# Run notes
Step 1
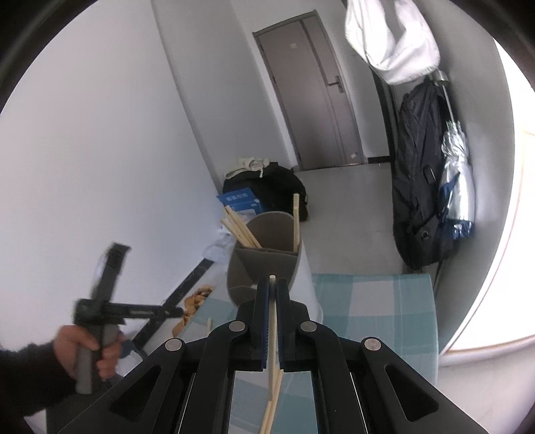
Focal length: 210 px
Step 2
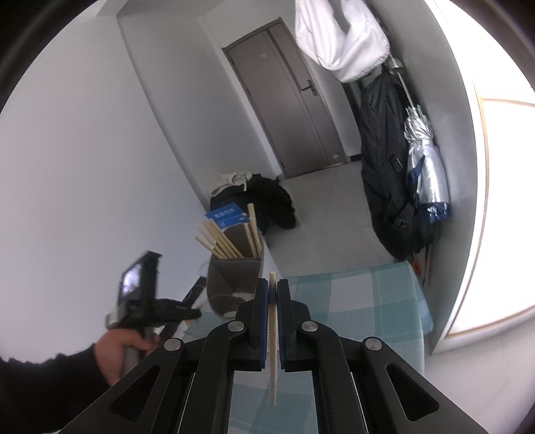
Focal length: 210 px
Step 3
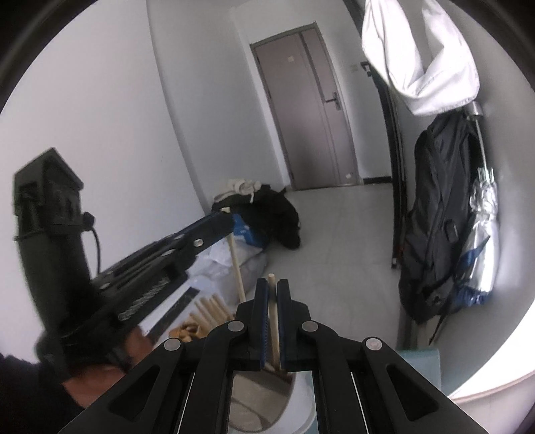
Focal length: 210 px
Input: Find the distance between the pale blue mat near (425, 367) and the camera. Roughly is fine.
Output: 0.20 m
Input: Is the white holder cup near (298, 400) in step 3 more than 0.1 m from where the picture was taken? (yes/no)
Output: Yes
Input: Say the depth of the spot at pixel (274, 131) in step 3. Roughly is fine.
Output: 2.24 m
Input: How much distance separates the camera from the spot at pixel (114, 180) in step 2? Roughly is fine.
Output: 0.86 m
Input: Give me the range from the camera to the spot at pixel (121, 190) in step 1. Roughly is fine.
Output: 0.83 m
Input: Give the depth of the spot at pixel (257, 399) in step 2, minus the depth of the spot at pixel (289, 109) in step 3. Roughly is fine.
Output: -1.85 m
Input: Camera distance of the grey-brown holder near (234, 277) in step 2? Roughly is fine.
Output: 0.31 m
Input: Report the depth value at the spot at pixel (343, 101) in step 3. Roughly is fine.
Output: 1.78 m
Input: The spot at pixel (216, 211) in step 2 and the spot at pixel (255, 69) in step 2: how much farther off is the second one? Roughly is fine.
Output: 0.50 m
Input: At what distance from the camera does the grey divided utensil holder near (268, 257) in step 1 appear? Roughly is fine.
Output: 0.26 m
